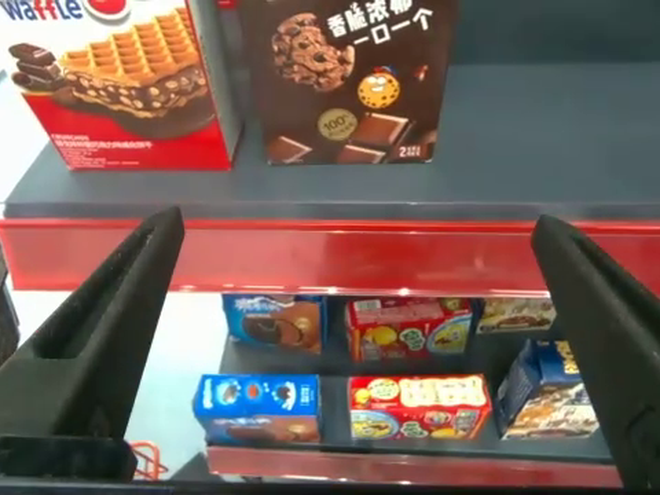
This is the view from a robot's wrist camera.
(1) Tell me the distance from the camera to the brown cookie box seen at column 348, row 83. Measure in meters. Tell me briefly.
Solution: About 0.197 m from the camera.
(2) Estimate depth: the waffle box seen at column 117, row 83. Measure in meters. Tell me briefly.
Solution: Roughly 0.190 m.
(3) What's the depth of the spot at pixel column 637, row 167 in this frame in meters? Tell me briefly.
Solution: Depth: 0.224 m.
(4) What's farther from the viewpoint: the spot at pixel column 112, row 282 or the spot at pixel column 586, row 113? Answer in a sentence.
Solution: My answer is the spot at pixel column 586, row 113.
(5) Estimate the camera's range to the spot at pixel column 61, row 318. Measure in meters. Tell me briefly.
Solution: 0.083 m.
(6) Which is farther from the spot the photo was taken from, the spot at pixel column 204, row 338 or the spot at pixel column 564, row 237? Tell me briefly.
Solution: The spot at pixel column 204, row 338, by depth.
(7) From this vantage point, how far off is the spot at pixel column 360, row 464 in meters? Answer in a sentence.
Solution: The spot at pixel column 360, row 464 sits about 0.488 m away.
